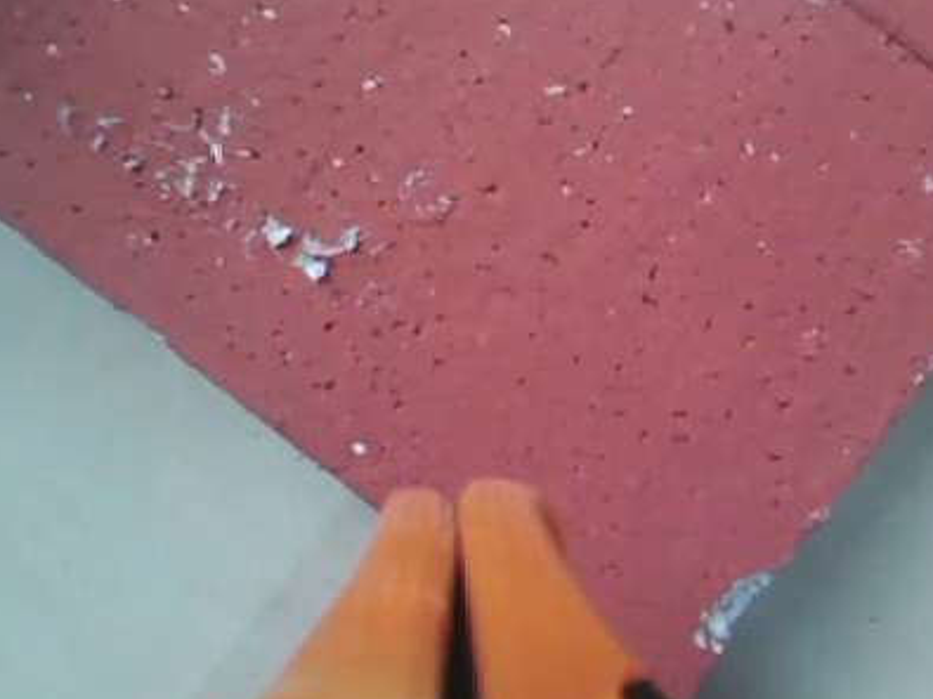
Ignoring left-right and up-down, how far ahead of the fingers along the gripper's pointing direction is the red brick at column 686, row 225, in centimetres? The red brick at column 686, row 225 lies ahead of the gripper tips, along the gripper axis, by 9.0 cm.
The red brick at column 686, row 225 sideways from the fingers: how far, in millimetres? Compared with the fingertips, the red brick at column 686, row 225 sits off to the side by 39 mm to the right.
